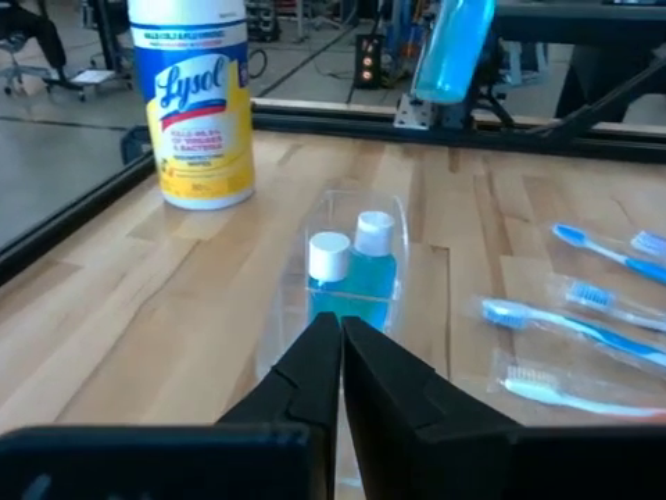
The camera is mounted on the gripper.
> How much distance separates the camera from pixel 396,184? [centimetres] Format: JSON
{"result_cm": 54.5}
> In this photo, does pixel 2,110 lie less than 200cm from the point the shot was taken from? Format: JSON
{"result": false}
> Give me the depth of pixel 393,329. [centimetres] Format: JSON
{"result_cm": 33.2}
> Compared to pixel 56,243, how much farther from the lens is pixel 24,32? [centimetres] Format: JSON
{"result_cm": 304.5}
